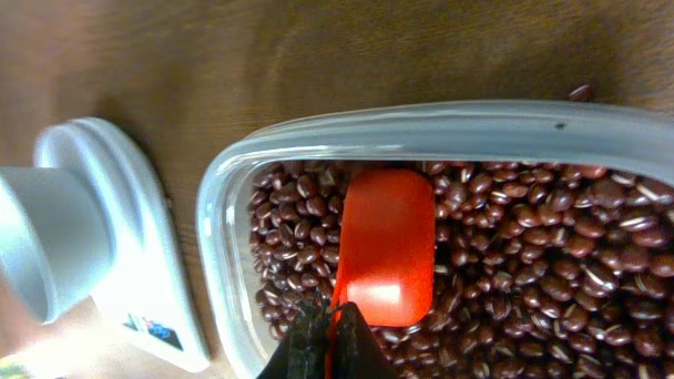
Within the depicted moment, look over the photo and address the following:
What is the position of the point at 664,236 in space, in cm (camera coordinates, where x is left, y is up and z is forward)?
(-7.9, -1.1, 8.6)

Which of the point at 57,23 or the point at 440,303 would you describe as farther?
the point at 57,23

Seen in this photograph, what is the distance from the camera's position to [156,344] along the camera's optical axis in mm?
331

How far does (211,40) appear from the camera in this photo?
0.21 meters

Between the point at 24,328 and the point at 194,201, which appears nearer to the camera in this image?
the point at 194,201

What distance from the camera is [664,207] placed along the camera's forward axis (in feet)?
0.28

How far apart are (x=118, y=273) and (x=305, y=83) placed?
0.712 ft

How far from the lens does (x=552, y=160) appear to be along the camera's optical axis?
71 mm

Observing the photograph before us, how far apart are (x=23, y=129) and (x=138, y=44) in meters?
0.28

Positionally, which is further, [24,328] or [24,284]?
[24,328]

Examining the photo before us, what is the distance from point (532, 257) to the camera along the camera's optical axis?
0.11 meters

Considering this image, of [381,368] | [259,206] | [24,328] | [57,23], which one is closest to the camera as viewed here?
[381,368]

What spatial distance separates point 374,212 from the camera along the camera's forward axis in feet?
0.38

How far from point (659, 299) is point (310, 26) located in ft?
0.55

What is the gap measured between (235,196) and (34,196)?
0.603 feet

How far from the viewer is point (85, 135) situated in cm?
26.3

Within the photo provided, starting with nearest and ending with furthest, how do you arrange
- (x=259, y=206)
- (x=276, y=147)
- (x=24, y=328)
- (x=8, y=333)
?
(x=276, y=147), (x=259, y=206), (x=24, y=328), (x=8, y=333)

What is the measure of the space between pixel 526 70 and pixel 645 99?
0.122ft

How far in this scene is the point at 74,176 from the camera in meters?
0.26

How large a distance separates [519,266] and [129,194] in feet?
0.84

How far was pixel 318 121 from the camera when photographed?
0.10 m

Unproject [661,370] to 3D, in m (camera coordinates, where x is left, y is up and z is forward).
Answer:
(-0.084, -0.047, 0.093)

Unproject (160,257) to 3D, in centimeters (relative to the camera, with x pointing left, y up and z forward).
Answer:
(13.6, -5.2, 27.4)
